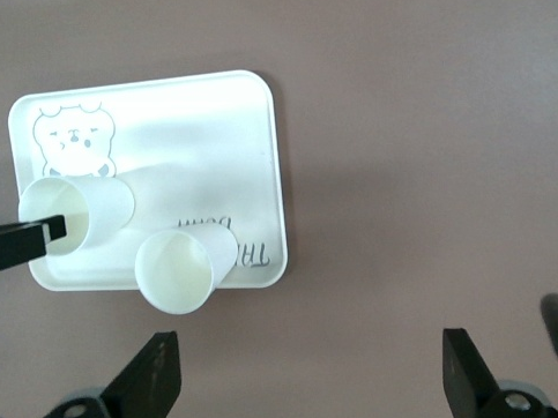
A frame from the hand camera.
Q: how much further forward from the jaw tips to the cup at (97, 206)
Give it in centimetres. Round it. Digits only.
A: 28
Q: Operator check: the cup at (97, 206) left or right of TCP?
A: left
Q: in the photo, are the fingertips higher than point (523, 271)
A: no
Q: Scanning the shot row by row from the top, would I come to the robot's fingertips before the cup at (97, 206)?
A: no
